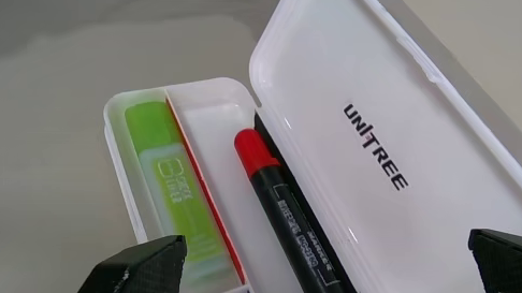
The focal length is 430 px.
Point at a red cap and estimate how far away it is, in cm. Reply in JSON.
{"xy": [255, 156], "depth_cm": 24.9}
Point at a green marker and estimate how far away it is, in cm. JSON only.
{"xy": [180, 204], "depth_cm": 22.6}
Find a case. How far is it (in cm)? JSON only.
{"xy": [399, 169], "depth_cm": 22.1}
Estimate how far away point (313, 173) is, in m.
0.264
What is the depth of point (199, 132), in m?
0.278
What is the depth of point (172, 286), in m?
0.092
